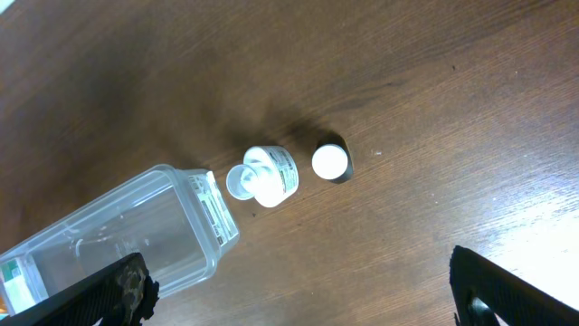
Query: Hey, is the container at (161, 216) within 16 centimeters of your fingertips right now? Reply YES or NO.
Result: NO.
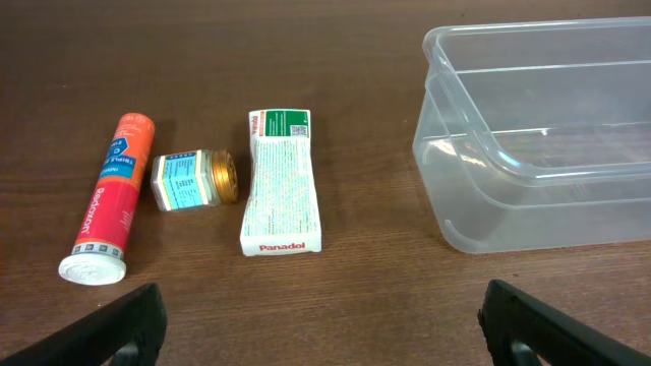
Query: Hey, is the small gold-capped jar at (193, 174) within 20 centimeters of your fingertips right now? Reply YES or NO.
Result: YES.
